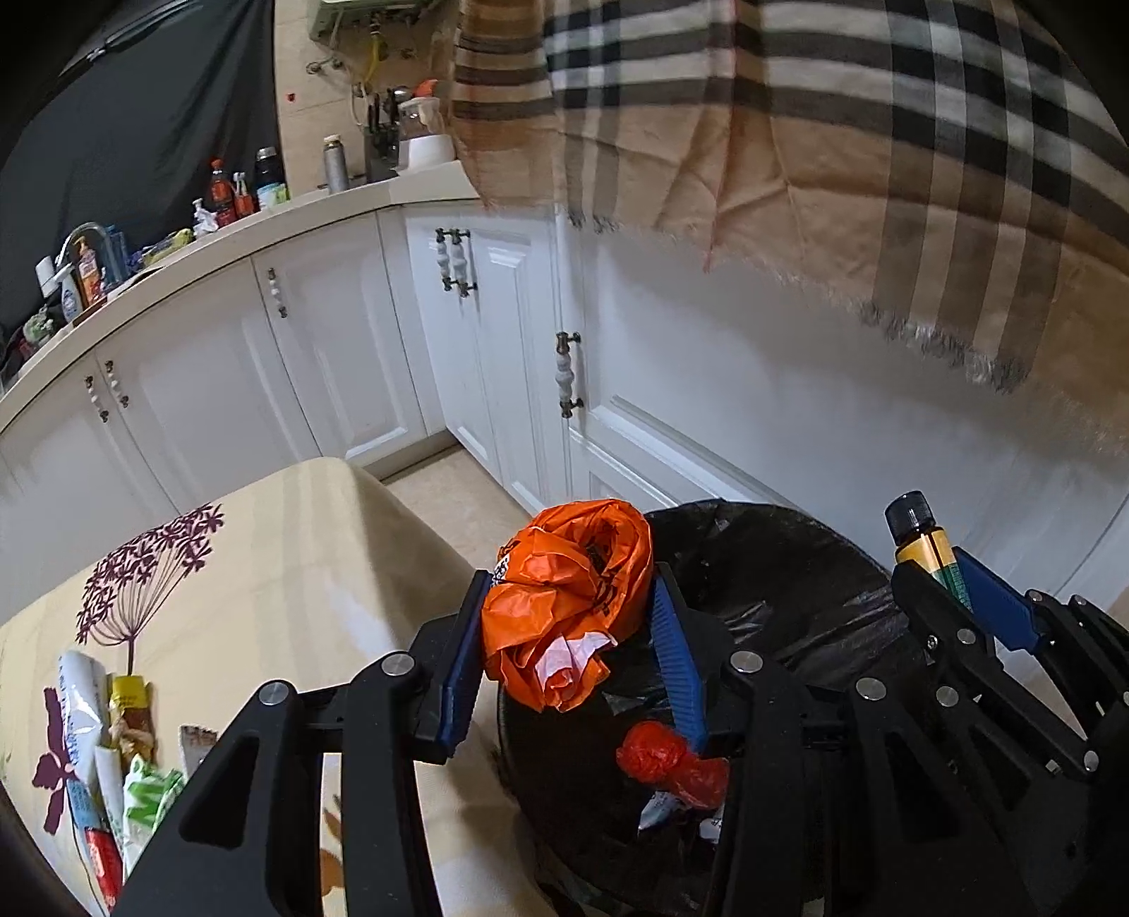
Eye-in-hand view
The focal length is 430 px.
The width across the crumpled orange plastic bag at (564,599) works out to 1.5 in.
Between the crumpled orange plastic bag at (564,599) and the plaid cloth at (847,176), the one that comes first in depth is the crumpled orange plastic bag.
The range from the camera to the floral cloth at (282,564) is 7.2 in.
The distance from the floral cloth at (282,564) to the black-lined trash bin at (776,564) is 12.8 in.
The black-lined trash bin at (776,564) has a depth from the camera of 11.7 in.
